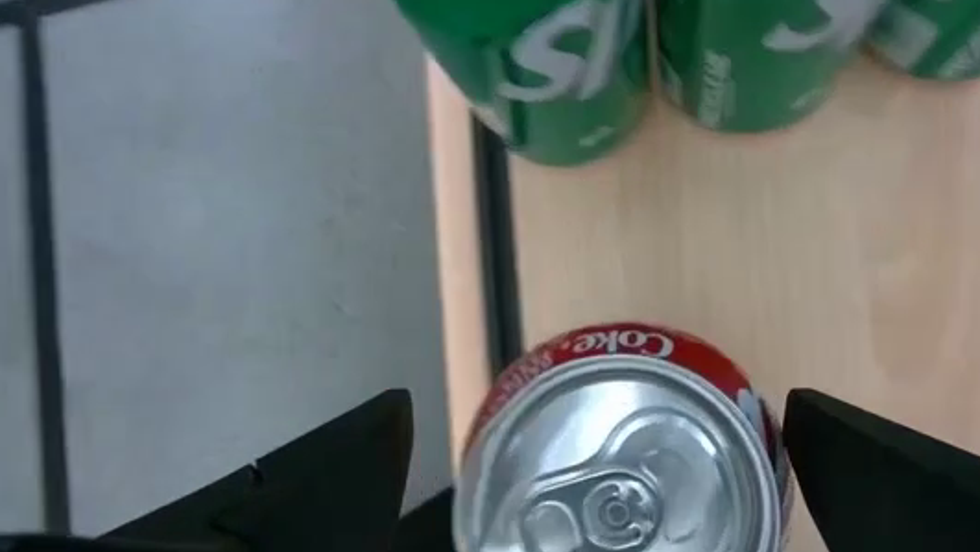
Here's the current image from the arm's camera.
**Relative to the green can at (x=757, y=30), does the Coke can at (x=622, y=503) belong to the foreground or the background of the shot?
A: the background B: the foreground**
B

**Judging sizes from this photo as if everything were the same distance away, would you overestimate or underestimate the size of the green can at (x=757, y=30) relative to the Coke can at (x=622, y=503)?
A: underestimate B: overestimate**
A

